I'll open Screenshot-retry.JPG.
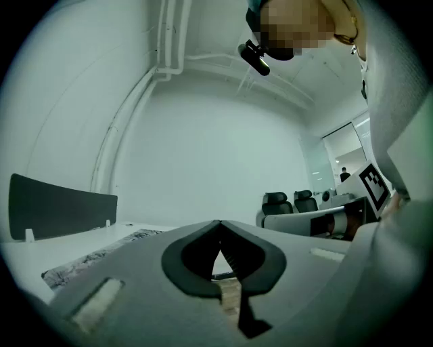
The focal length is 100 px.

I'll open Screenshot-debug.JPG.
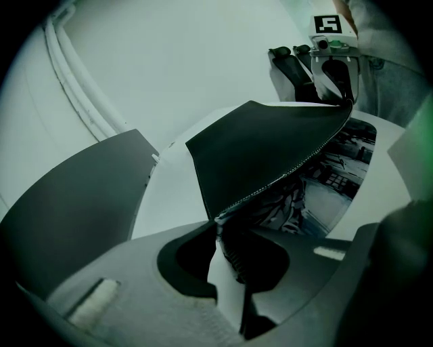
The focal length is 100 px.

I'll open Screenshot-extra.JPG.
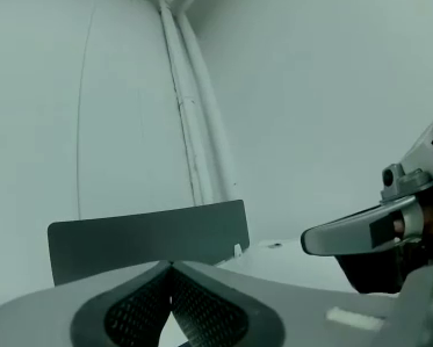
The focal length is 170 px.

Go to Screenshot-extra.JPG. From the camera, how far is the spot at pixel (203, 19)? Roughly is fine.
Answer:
5 feet
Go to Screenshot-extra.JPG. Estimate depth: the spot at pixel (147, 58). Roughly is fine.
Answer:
3 feet
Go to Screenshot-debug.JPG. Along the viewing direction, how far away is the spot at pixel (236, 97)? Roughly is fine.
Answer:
3 feet
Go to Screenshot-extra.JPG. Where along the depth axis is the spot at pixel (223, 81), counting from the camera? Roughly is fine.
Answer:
4 feet
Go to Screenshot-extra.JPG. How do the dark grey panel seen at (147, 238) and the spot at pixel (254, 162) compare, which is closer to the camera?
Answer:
the dark grey panel seen at (147, 238)
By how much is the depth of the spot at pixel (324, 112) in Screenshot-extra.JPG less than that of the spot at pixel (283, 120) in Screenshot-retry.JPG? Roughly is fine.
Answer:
4 feet
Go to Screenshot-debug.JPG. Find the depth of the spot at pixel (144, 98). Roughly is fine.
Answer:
2 feet
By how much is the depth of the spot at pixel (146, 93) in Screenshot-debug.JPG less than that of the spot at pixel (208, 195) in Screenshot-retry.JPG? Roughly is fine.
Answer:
2 feet
